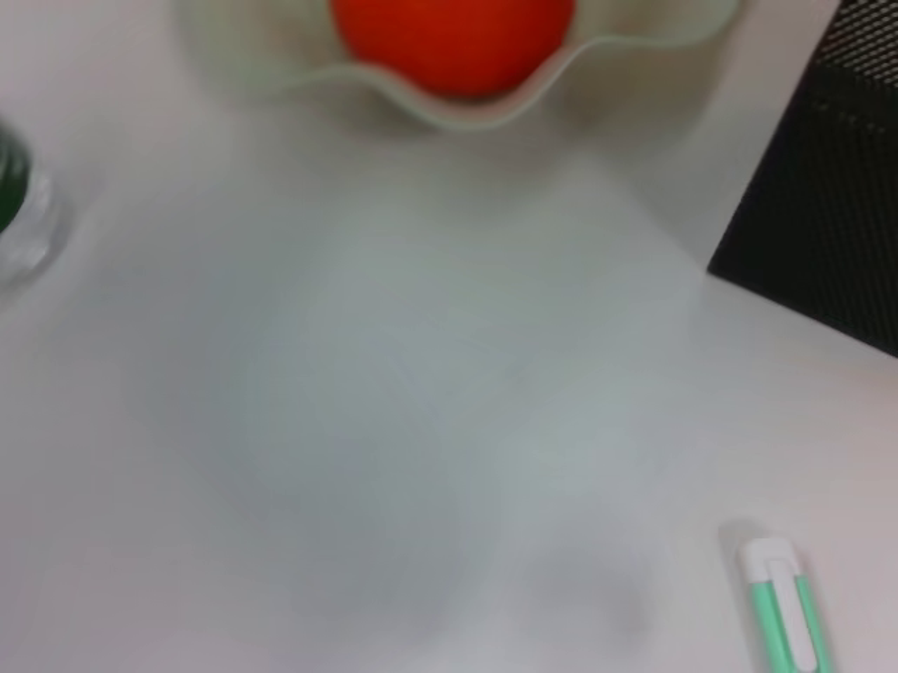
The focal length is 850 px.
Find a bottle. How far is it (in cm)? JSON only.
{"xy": [32, 211], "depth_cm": 28.0}
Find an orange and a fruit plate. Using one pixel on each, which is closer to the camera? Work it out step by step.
Orange: at (456, 48), depth: about 26.8 cm
Fruit plate: at (260, 48), depth: about 31.9 cm
Depths: 26.8 < 31.9
Closer: orange
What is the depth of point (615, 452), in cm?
26.2
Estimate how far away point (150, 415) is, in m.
0.276
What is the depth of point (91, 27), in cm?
32.8
